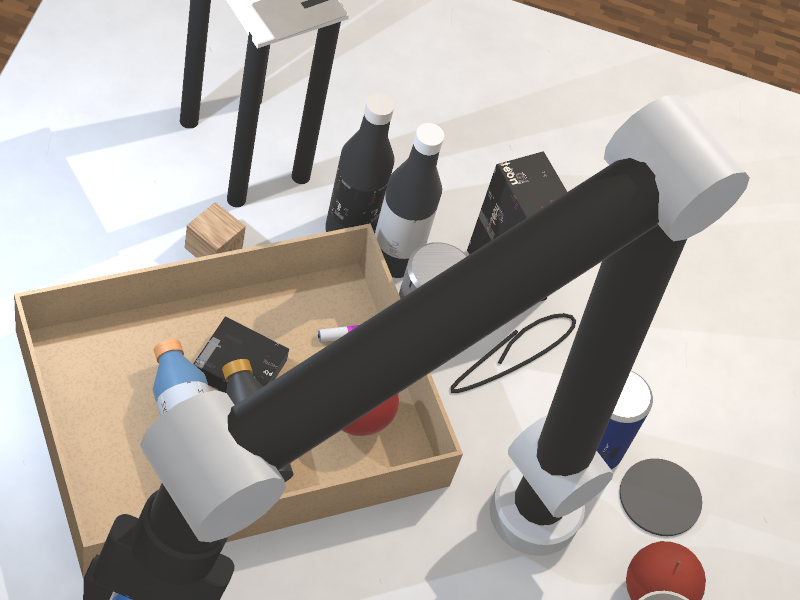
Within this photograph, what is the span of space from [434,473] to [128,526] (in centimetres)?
54.6

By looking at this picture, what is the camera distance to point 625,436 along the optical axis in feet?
5.996

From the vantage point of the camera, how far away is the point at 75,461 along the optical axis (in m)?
1.801

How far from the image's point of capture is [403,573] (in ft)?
5.890

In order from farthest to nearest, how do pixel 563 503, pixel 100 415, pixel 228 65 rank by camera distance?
pixel 228 65 > pixel 100 415 > pixel 563 503

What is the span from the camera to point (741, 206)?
213.5cm

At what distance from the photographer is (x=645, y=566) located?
177.2 cm

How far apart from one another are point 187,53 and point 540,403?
56.1 centimetres

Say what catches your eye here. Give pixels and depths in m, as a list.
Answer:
- box [237,347]: 1.874 m
- battery [334,333]: 1.920 m

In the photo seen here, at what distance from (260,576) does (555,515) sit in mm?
308

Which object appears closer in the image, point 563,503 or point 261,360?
point 563,503

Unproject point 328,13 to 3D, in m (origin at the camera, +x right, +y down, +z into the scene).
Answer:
(-0.074, -0.298, 1.797)

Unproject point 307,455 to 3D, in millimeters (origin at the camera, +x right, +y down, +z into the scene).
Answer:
(-99, 166, 1848)

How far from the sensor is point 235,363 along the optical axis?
182.6 cm

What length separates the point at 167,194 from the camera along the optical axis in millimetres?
2006

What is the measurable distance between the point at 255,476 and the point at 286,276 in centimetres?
76.6

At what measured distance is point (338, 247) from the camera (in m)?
1.948

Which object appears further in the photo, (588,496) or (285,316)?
(285,316)
